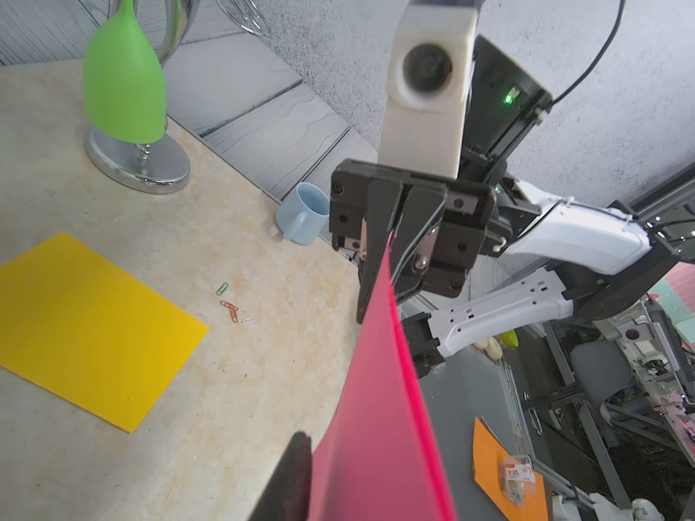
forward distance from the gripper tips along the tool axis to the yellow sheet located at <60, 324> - 7.7 inches.
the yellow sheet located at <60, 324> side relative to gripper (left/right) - Left.
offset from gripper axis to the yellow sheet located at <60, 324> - 11.8 inches to the left; 3.8 inches down.
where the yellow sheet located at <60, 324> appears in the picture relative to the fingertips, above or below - Above.
